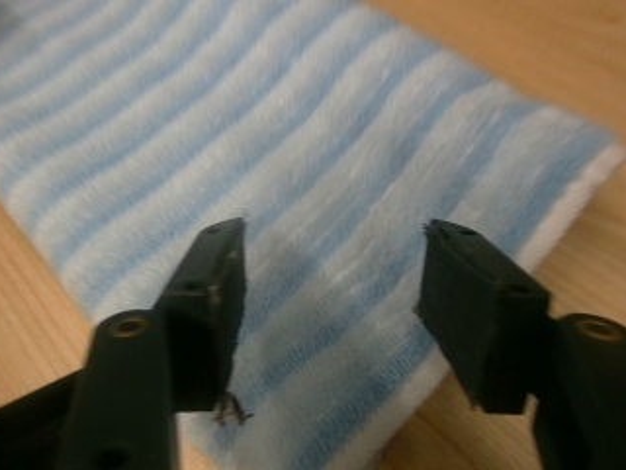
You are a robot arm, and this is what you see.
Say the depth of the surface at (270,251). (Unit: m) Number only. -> 0.124
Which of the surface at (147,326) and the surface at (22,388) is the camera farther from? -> surface at (22,388)
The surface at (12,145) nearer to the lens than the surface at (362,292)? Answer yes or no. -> No
